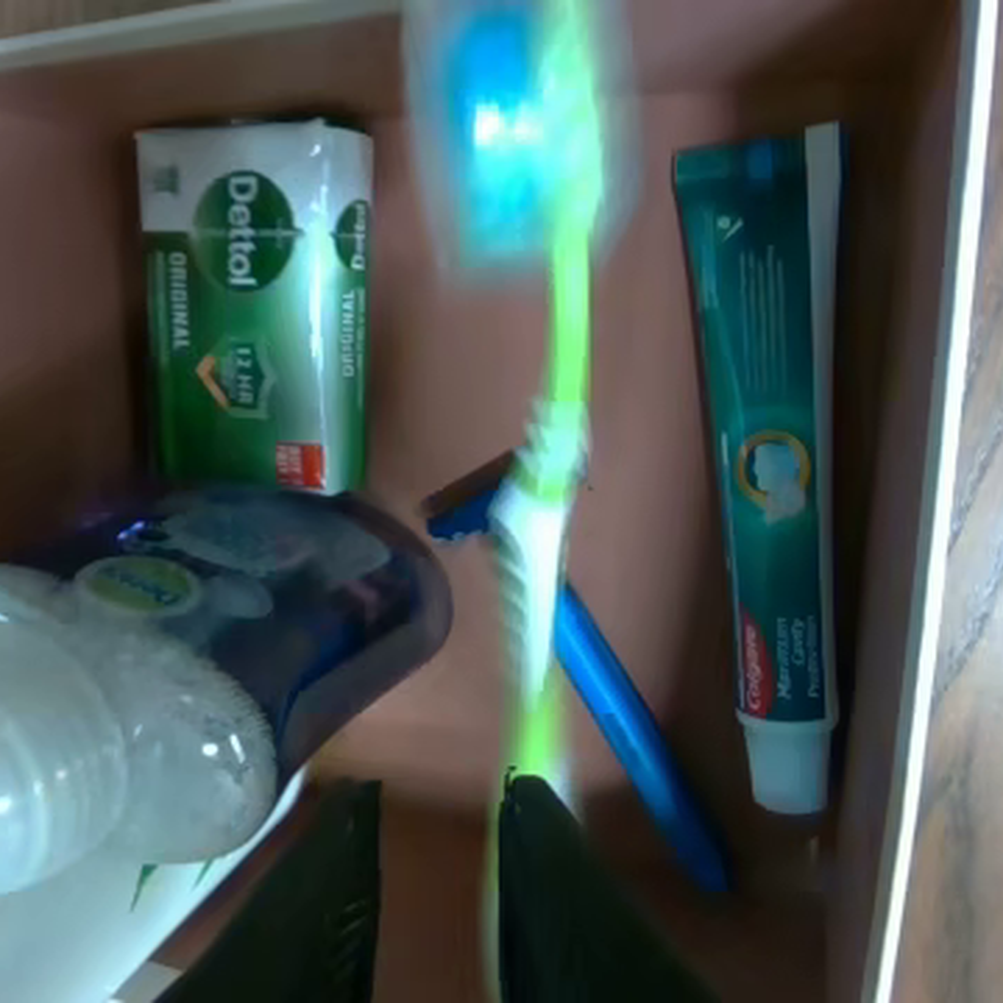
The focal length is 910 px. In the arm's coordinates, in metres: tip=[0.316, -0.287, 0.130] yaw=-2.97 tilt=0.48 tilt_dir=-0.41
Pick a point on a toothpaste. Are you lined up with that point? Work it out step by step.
Toothpaste: at (759, 185)
Where the gripper would land: (636, 541)
Gap right in the image ≈ 0.022 m
Gap up in the image ≈ 0.079 m
Image right, in the arm's axes = (cos(yaw), sin(yaw)) = (cos(-2.97), sin(-2.97)) = (-0.985, -0.171)
Image up, in the arm's axes = (-sin(yaw), cos(yaw)) = (0.171, -0.985)
Move = gap right * image right + gap up * image up = 0.022 * (-0.985, -0.171) + 0.079 * (0.171, -0.985) = (-0.008, -0.082) m
New position = tip + move = (0.316, -0.287) + (-0.008, -0.082) = (0.308, -0.369) m
Length of the move = sqrt((-0.008)^2 + (-0.082)^2) = 0.082 m
Lined up (within 0.02 m)? 0.082 >= 0.02, so no
